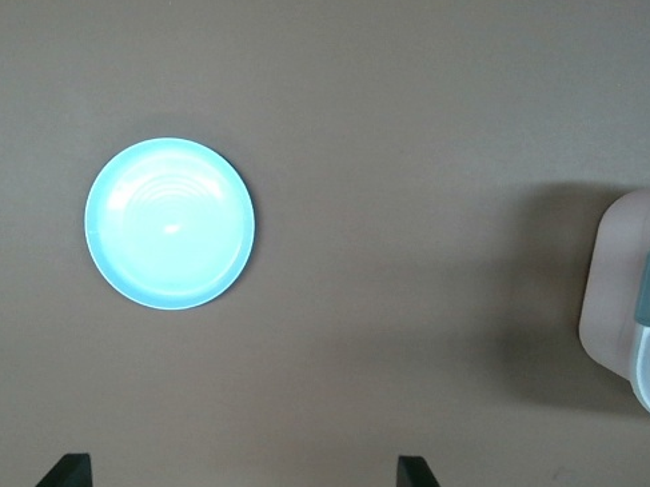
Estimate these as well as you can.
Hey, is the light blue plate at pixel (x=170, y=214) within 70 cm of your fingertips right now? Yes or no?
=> Yes.
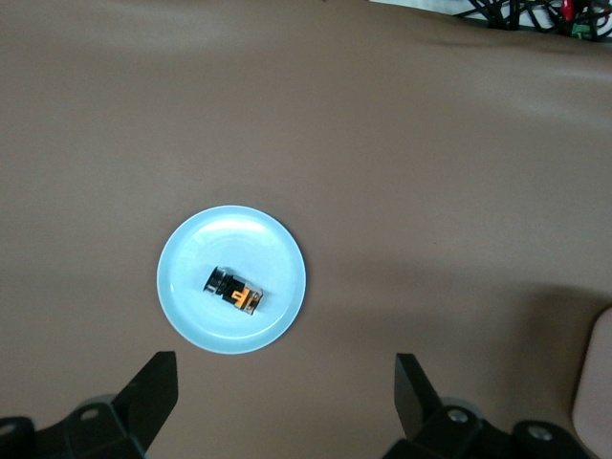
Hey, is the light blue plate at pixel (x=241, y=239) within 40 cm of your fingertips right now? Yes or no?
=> Yes.
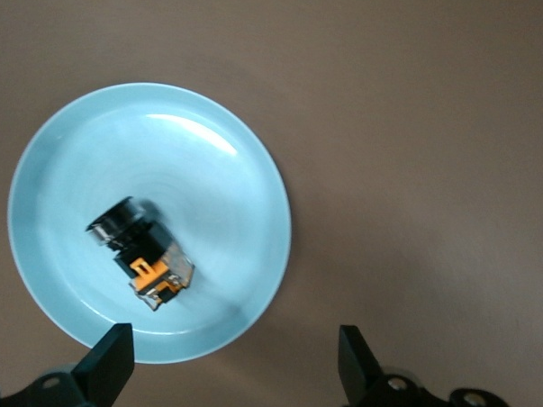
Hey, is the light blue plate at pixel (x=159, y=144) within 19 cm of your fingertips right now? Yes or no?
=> Yes.
